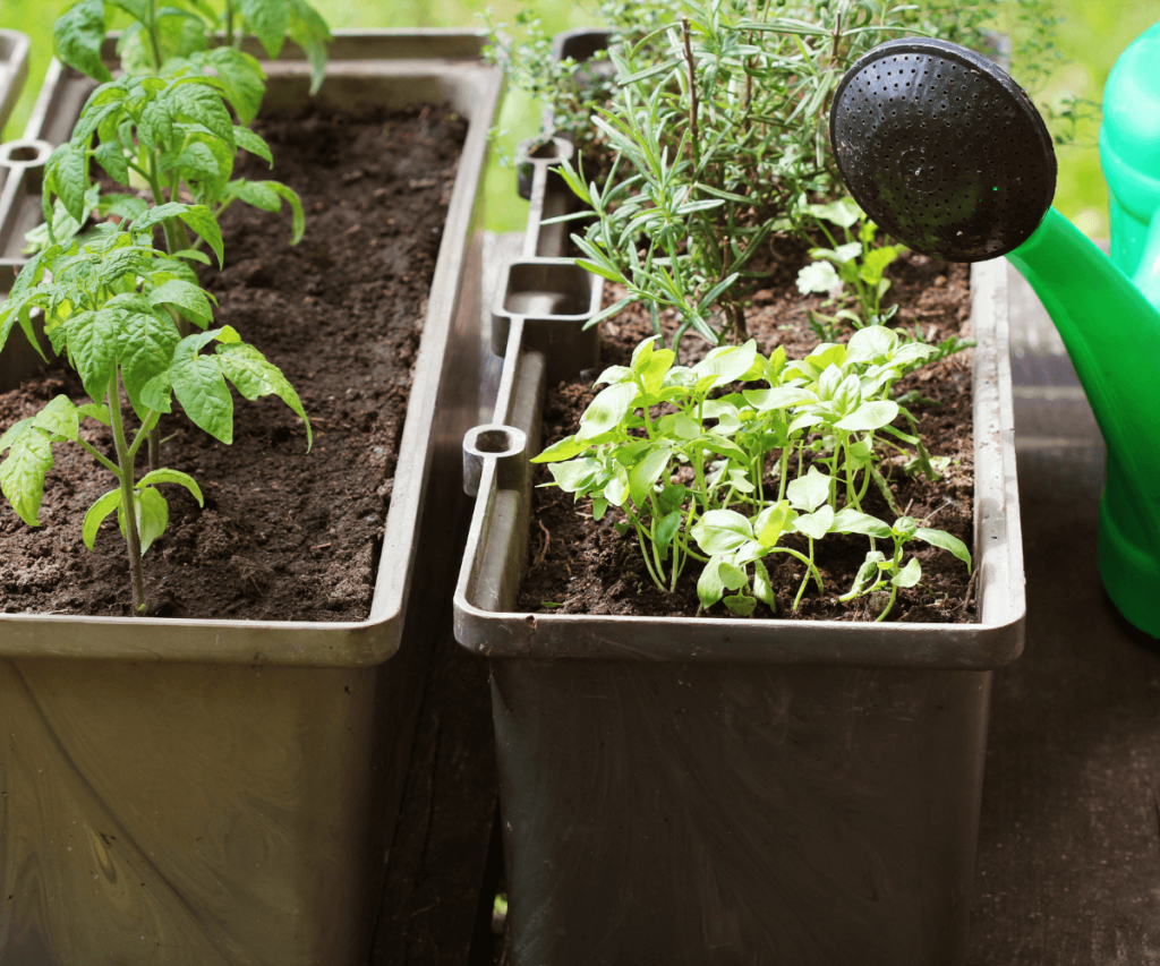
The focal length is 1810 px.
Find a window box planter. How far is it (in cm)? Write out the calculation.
Position in the image: (727, 720)
Edge pixels: (530, 157), (872, 964)
Apparent size = √((872 - 530)² + (964 - 157)²) = 876 px
Physical size ≈ 32.1 cm
Depth = focal length · physical size / apparent size = 1810 · 32.1 / 876 = 66.3 cm
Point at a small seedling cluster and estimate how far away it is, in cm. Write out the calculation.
Position in the image: (752, 461)
Edge pixels: (532, 461), (929, 461)
Apparent size = 929 - 532 = 397 px
Physical size ≈ 15.3 cm
Depth = focal length · physical size / apparent size = 1810 · 15.3 / 397 = 69.8 cm
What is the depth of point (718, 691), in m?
0.641
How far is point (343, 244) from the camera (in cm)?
99.4
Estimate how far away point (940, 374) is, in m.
0.852
